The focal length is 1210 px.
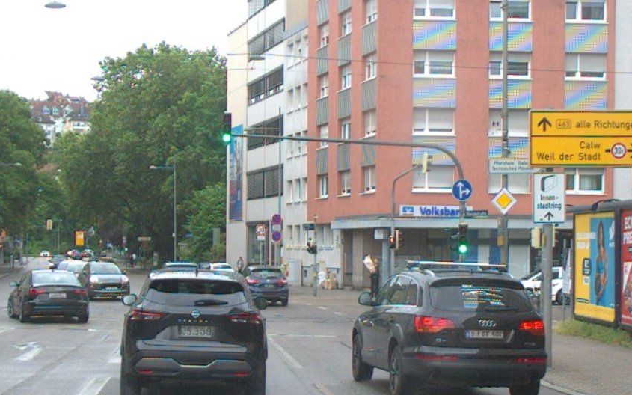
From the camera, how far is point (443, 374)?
15314 millimetres

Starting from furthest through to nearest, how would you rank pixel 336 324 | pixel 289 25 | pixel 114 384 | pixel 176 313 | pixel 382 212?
pixel 289 25
pixel 382 212
pixel 336 324
pixel 114 384
pixel 176 313

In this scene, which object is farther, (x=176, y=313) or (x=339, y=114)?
(x=339, y=114)

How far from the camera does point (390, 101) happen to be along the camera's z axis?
201 feet

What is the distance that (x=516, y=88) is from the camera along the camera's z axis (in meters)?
61.9

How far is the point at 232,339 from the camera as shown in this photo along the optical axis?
1411 centimetres

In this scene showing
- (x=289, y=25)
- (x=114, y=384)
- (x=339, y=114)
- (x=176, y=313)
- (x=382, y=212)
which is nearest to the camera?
(x=176, y=313)

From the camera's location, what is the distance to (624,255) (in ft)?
93.4

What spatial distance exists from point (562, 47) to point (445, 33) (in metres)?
6.09

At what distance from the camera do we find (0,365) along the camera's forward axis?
19.6 metres

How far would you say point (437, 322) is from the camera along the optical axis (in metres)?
15.2

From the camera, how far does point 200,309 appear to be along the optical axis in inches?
550

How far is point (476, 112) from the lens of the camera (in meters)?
61.7

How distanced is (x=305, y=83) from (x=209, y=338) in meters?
61.3

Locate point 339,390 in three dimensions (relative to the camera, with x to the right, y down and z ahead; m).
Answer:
(0.35, 2.64, 17.31)

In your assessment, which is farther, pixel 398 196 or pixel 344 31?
pixel 344 31

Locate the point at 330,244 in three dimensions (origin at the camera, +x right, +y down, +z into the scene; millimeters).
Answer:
(861, 2583, 70200)

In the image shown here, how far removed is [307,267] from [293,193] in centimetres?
610

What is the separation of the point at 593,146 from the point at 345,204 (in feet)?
144

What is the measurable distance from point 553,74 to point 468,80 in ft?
14.5

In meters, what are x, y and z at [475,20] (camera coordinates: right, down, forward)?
(8.04, -8.46, 61.78)

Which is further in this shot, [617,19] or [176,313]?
[617,19]

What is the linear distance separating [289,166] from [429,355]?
207ft
